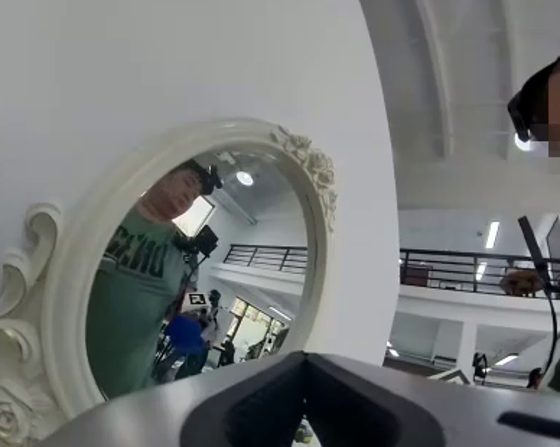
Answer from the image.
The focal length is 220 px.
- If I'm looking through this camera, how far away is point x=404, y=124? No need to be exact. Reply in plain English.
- About 4.2 metres.
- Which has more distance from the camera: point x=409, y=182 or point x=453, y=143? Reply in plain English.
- It would be point x=409, y=182.
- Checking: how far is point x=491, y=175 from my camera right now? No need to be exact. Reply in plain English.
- Roughly 3.7 metres from the viewpoint.
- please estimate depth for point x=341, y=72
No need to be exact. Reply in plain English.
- About 0.7 metres from the camera.
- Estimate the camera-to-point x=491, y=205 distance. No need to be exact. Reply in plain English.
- The camera is 4.0 metres from point x=491, y=205.
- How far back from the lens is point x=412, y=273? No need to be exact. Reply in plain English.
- Looks like 3.8 metres.
